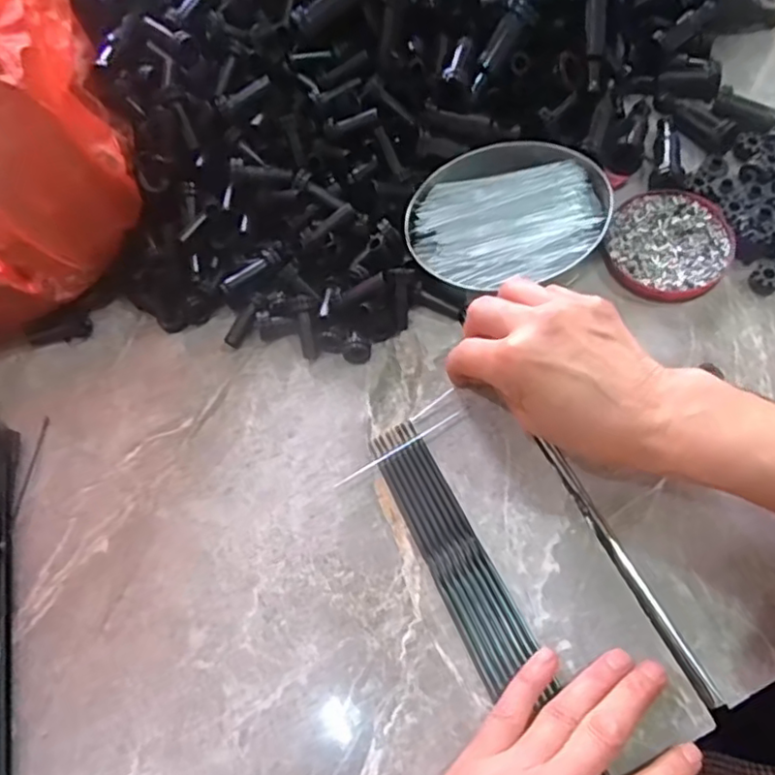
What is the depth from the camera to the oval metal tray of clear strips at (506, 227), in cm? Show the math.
Edges: (404, 214), (611, 214)
Real span across the view ≈ 13.9 cm
Apparent span = 611 - 404 = 207 px
Focal length ≈ 620 px
Depth = focal length * real span / apparent span = 620 * 13.9 / 207 = 41.6 cm
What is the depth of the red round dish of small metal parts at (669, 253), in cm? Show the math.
Edges: (603, 246), (735, 246)
Real span across the view ≈ 8.9 cm
Apparent span = 735 - 603 = 132 px
Depth = focal length * real span / apparent span = 620 * 8.9 / 132 = 41.8 cm
